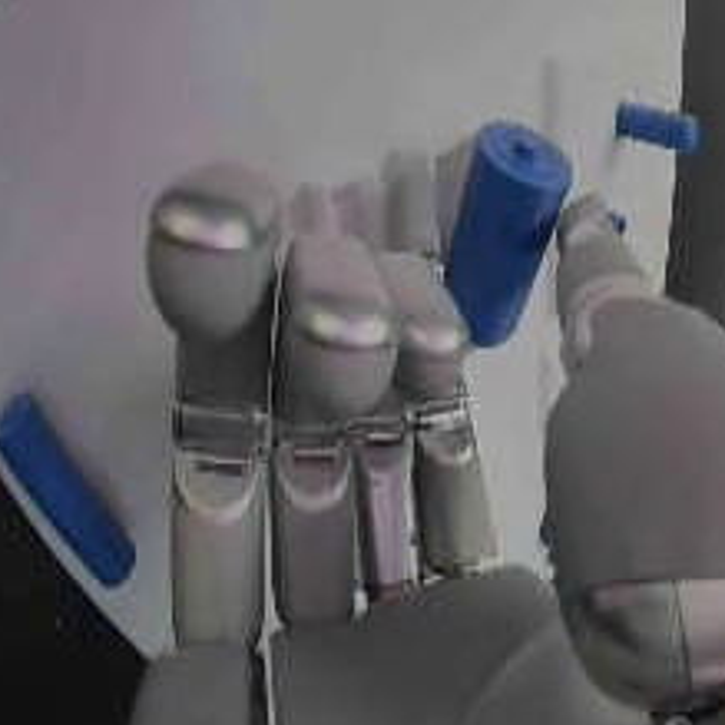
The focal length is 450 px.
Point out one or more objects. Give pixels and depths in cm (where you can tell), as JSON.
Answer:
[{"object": "blue bar", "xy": [61, 488]}, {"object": "blue cylinder", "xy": [501, 226], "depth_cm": 13.6}]

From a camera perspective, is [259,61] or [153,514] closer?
[259,61]

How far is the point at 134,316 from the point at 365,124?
8.4 centimetres

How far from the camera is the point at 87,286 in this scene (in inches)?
4.54

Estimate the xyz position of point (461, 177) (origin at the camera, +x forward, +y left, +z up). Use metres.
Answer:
(0.163, -0.037, 0.057)

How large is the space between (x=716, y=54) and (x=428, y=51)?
29.9cm

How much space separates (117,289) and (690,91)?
0.351 m

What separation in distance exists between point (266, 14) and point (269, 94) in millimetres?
18

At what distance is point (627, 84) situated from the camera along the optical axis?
19.5cm

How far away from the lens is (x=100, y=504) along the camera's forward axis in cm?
13.5

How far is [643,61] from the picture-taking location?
197 millimetres

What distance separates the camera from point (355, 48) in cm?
12.7

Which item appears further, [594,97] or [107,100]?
[594,97]

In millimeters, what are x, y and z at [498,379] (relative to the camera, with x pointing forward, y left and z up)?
(221, -68, -7)

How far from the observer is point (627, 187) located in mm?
227

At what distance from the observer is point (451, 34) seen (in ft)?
0.458

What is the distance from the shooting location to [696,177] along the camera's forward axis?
11.33 inches

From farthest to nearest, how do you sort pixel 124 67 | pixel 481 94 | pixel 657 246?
pixel 657 246, pixel 481 94, pixel 124 67
